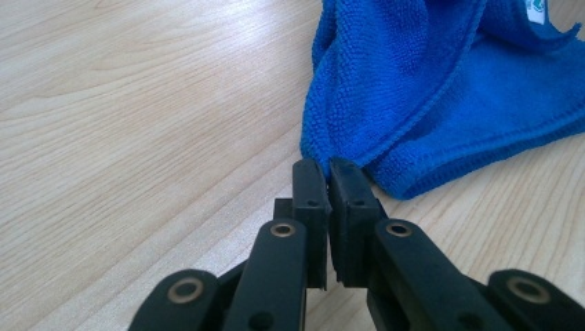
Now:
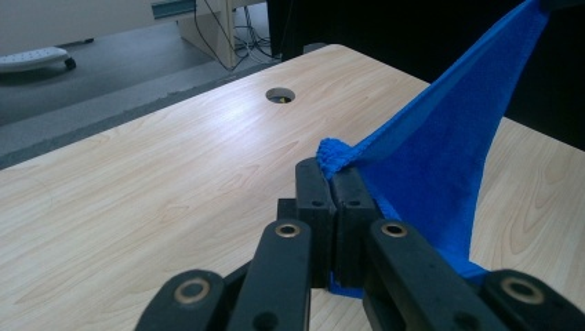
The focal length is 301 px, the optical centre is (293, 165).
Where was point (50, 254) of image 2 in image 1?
out of view
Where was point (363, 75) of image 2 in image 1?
out of view
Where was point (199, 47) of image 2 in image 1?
out of view
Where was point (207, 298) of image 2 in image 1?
on the gripper
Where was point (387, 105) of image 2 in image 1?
out of view
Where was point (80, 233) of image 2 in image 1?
out of view
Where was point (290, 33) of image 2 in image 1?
out of view
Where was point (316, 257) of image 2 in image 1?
on the gripper
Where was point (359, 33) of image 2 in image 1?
out of view
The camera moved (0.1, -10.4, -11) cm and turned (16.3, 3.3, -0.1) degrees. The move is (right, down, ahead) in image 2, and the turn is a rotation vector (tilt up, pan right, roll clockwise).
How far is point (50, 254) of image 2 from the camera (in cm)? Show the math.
Match in image 1: out of view, so can't triangulate
Estimated depth ≈ 27.9 cm
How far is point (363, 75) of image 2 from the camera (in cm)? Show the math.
Match in image 1: out of view, so can't triangulate
Estimated depth ≈ 57.2 cm
